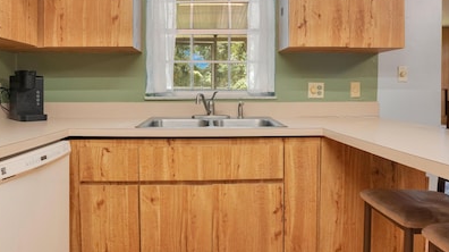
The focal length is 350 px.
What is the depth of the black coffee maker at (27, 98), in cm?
209.8
